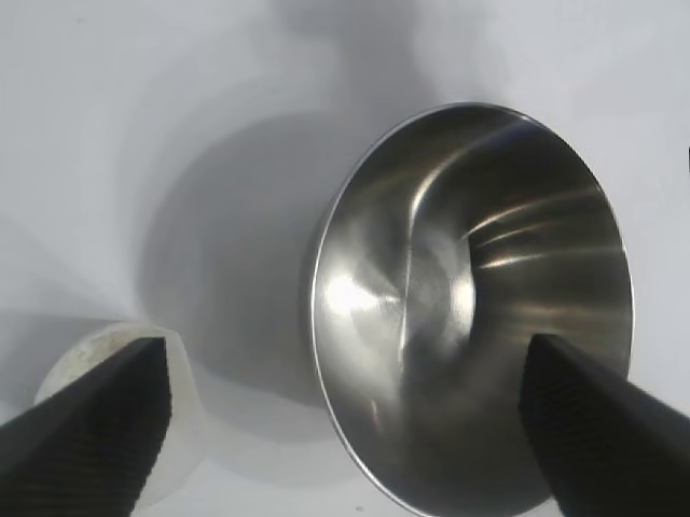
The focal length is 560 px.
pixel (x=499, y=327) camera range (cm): 35.5
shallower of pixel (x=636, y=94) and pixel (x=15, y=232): pixel (x=15, y=232)
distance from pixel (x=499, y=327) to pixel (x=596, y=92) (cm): 21.7
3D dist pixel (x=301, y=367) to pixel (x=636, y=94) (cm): 35.2
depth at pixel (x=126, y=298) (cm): 30.1
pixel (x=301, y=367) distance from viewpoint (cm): 33.9
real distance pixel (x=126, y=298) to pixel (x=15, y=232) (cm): 6.2
